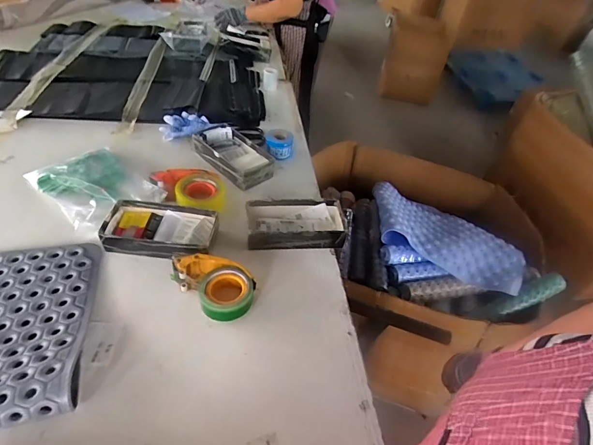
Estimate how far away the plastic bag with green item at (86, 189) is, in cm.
85.3
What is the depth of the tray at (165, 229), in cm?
75.6
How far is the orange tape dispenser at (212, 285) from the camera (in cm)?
67.2
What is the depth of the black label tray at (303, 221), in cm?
82.4
